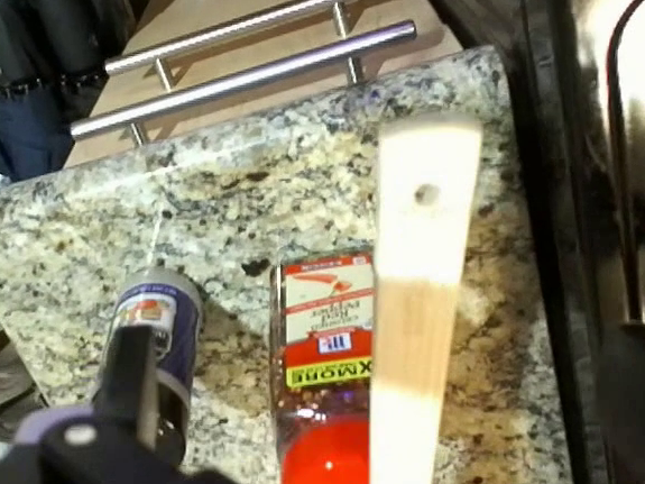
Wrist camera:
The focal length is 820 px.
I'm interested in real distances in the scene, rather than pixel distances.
The estimated distance from pixel (331,116) to pixel (313,321) is 0.093m.
Pixel (538,417) lies at a distance from pixel (227,283) of about 0.191m.
As the crow flies, pixel (458,58) to pixel (316,72) is 0.093m.
The estimated depth of pixel (331,116) from the camera is 0.372m.
Of pixel (248,409) and pixel (458,58), the one sitting further away is pixel (248,409).
The nearer to the camera, of pixel (538,417) and pixel (313,321), is pixel (313,321).
The depth at pixel (227,283) is 0.409m.
